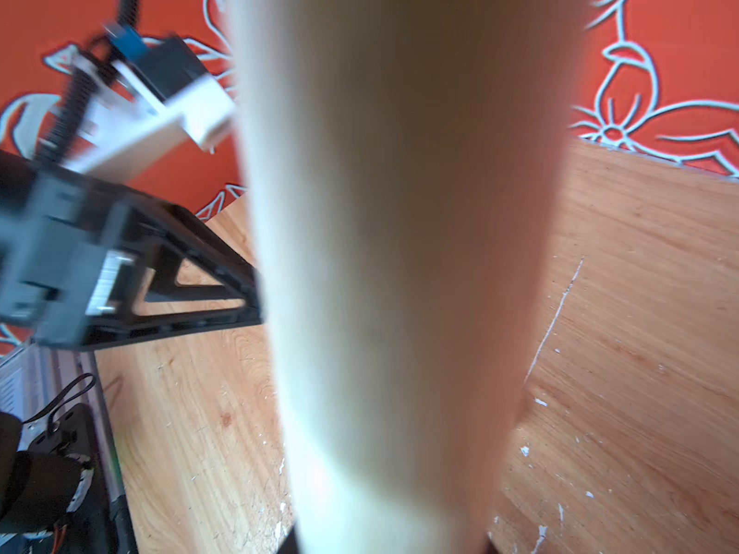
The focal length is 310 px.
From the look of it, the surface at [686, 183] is 36.2 centimeters from the camera.
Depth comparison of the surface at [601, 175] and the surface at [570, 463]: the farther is the surface at [601, 175].
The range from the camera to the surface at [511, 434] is 27.8 centimeters.
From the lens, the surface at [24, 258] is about 14.4 centimeters away.
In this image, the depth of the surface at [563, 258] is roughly 35.7 centimeters.
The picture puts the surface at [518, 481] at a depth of 25.9 centimeters.
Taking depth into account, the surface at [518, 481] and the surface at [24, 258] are 34.4 centimeters apart.
